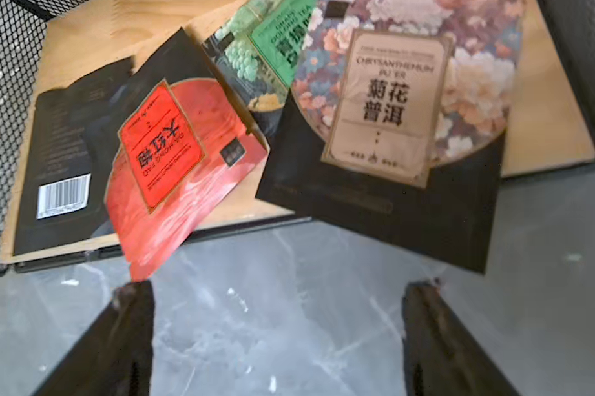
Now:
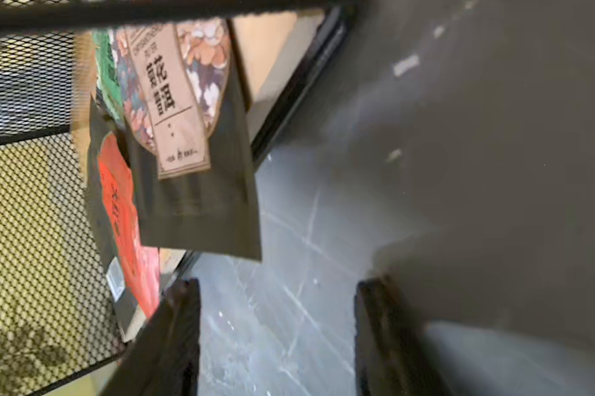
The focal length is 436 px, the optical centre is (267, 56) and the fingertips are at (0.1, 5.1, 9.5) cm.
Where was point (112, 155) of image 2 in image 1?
[200, 98]
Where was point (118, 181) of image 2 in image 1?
[191, 122]
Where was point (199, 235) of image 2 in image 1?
[364, 226]
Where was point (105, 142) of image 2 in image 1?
[193, 83]
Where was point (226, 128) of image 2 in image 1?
[463, 172]
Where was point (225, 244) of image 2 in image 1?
[417, 242]
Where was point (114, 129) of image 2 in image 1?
[225, 80]
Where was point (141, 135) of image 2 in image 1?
[313, 116]
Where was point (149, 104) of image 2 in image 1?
[347, 103]
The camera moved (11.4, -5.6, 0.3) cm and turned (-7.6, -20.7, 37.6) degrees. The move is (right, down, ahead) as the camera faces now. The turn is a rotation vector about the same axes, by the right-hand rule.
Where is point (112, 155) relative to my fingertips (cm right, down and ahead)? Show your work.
Match in image 1: (200, 98)
Lens distortion: small
With the camera's turn undone = (200, 98) rotated by (7.6, 20.7, -37.6) degrees = (370, 25)
Parallax in x = 370 - 112 = 258 px
Pixels from centre = 370 - 267 = 103 px
Depth = (focal length * move right - pixels from centre * move ahead) / parallax = (436 * 11.4 - 103 * 0.3) / 258 = (4970.4 - 30.9) / 258 = 4939.5 / 258 = 19.1 cm
Right of the camera ≈ -6.8 cm
Down from the camera ≈ 4.1 cm
Offset = (right, down, depth) - fingertips = (-6.8, 4.1, 19.1) - (0.1, 5.1, 9.5) = (-6.9, -1.0, 9.6) cm
Between the fingers? no
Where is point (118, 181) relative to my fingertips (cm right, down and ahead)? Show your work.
Match in image 1: (191, 122)
Lens distortion: small
With the camera's turn undone = (191, 122) rotated by (7.6, 20.7, -37.6) degrees = (377, 50)
Parallax in x = 377 - 118 = 259 px
Pixels from centre = 377 - 267 = 110 px
Depth = (focal length * move right - pixels from centre * move ahead) / parallax = (436 * 11.4 - 110 * 0.3) / 259 = (4970.4 - 33) / 259 = 4937.4 / 259 = 19.1 cm
Right of the camera ≈ -6.5 cm
Down from the camera ≈ 5.1 cm
Offset = (right, down, depth) - fingertips = (-6.5, 5.1, 19.1) - (0.1, 5.1, 9.5) = (-6.6, 0.0, 9.6) cm
Between the fingers? no
